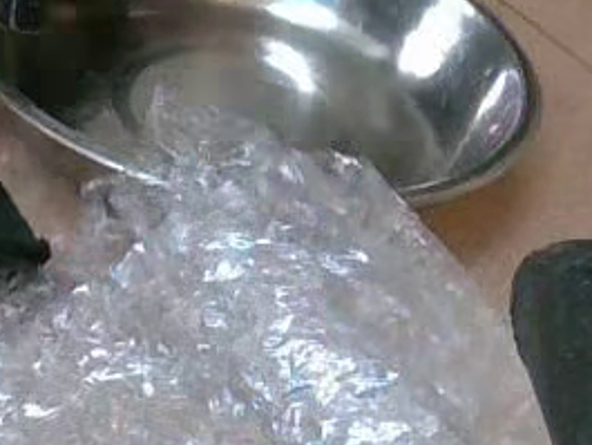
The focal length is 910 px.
What is the distance between the camera and the bowl at pixel (x=298, y=45) (cm)?

31.4 cm

depth check: the spot at pixel (x=231, y=173) beyond the spot at pixel (x=333, y=316)? Yes or no?

yes

The spot at pixel (x=79, y=63) or the spot at pixel (x=472, y=379), farther from camera?

the spot at pixel (x=79, y=63)

In this picture, how far from the camera is the spot at pixel (x=41, y=188) (cm)?

23.1 cm

How long would a straight line from the bowl at pixel (x=298, y=45) to the spot at pixel (x=333, y=316) be (cm)?

17.7 cm

